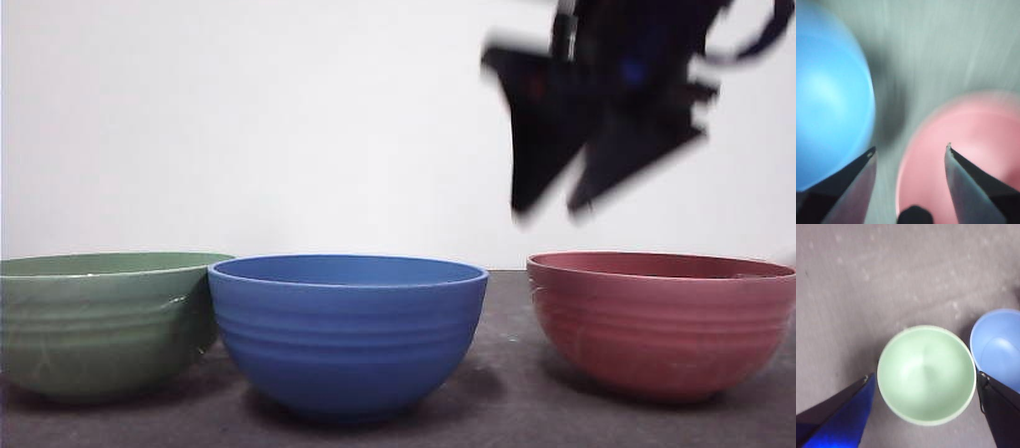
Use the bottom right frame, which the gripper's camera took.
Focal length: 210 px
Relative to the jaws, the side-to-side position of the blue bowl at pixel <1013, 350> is seventeen centimetres right.
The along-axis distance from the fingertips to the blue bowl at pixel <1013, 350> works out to twenty-eight centimetres.
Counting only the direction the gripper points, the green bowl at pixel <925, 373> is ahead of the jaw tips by twenty-four centimetres.
